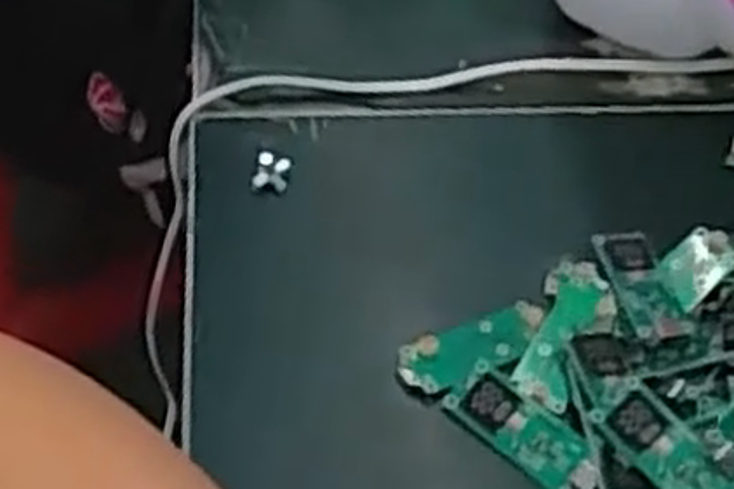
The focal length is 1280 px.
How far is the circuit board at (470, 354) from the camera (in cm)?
41.0
